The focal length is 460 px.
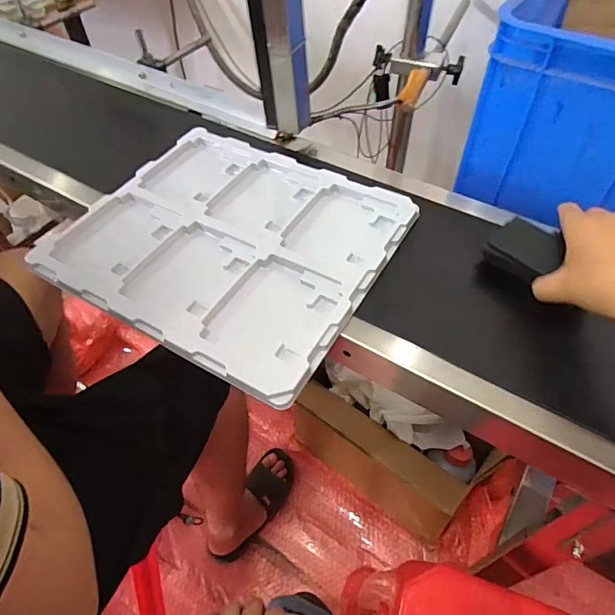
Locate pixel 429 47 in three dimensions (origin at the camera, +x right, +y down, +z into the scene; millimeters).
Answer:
(201, -429, 760)

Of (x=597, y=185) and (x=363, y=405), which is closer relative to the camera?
(x=597, y=185)

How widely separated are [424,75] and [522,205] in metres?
0.255

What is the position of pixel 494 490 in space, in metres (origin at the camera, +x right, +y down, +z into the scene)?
(0.374, 0.367, 0.922)

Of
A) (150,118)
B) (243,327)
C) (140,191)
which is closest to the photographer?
(243,327)

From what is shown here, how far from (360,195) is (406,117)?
1.273 feet

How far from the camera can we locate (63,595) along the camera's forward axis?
0.288m

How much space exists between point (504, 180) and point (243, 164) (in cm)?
37.1

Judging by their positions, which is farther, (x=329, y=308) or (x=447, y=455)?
(x=447, y=455)

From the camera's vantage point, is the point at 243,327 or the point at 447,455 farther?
the point at 447,455

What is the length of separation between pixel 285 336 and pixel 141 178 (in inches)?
11.18

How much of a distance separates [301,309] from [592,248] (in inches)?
9.64

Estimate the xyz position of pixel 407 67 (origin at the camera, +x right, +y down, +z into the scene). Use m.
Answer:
(0.162, -0.388, 0.745)

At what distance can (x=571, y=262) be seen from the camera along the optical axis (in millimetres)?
378

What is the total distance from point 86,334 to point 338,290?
1.013 meters

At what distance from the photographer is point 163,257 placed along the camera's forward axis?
0.474 metres

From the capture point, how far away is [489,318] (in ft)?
1.590

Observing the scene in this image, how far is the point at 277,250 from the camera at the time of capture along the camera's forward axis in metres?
0.469

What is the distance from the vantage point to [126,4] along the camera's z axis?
1.142 metres

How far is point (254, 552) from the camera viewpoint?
0.970 meters

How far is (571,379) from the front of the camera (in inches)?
17.49

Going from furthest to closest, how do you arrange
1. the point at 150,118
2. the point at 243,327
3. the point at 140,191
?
the point at 150,118 → the point at 140,191 → the point at 243,327

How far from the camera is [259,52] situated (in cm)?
50.5
